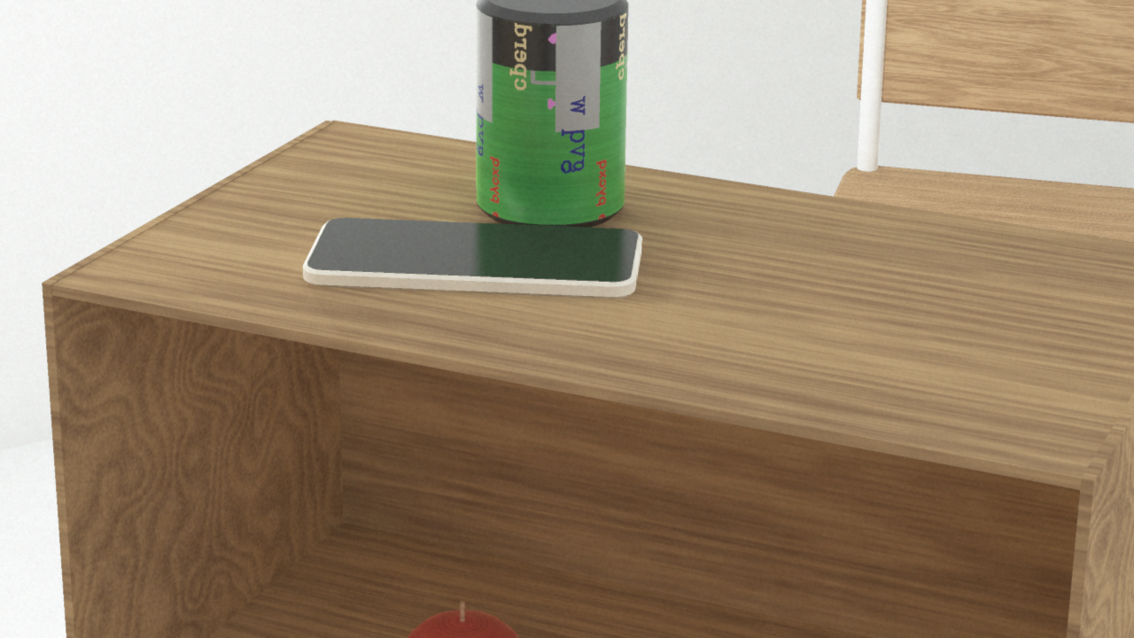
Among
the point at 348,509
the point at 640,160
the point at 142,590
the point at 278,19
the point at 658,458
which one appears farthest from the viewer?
the point at 640,160

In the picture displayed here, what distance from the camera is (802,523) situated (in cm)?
141.2

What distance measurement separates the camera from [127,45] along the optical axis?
3717 millimetres

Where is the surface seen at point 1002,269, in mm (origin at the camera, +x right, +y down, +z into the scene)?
(206, -23, 1249)

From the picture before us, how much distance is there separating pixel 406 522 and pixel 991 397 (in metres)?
0.50

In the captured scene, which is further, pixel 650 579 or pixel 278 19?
pixel 278 19

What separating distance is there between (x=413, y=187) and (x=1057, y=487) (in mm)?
362

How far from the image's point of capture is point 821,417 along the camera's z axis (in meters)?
1.09

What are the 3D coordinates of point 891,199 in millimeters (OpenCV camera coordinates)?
(430, -158, 3496)

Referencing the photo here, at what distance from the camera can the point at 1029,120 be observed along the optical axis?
4671mm

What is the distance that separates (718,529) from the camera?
1.44 m

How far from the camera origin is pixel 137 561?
1.33m

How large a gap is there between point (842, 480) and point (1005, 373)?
0.886 ft

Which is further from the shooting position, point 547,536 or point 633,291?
point 547,536

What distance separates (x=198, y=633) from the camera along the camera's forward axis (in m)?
1.40

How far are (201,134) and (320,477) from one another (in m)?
2.38

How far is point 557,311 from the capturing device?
46.99 inches

